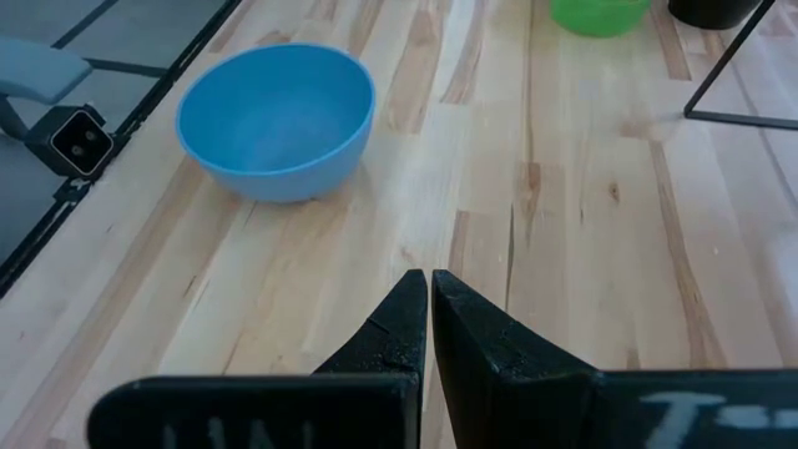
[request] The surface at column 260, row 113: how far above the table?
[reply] 2.5 cm
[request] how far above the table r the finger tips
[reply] 16.7 cm
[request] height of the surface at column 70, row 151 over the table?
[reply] 3.7 cm
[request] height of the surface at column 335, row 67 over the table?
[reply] 6.1 cm
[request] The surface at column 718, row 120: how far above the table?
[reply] 0.0 cm
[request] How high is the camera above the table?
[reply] 26.7 cm
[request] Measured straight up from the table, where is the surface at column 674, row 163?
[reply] 0.0 cm
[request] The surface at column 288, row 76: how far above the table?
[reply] 4.8 cm
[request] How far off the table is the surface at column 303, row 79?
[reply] 4.5 cm
